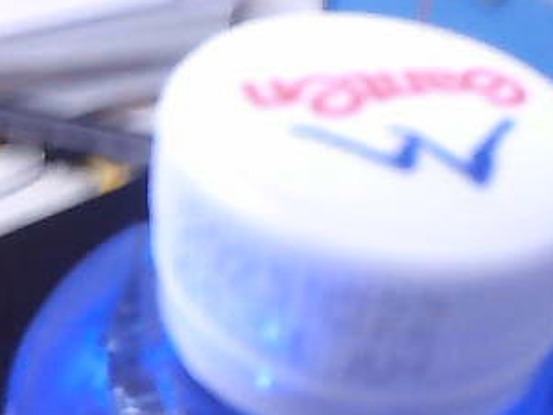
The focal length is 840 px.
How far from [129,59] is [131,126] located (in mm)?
112

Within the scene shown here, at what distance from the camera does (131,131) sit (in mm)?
425

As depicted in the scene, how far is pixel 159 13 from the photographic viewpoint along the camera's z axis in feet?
1.75

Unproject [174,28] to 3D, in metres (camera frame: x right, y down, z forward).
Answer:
(-0.062, -0.110, 0.542)

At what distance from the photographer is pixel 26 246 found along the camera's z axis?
13.60 inches

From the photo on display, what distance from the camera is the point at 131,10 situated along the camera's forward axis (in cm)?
52.1

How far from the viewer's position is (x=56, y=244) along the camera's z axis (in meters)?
0.35

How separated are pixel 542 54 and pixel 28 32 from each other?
30.0cm

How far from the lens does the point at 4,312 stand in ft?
1.04

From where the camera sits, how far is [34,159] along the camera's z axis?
0.43m

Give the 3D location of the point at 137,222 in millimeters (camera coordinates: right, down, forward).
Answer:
(-56, 6, 352)

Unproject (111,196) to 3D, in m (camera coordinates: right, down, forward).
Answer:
(-0.069, -0.004, 0.366)

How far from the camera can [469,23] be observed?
35.3 cm

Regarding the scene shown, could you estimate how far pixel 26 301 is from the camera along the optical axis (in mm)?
322
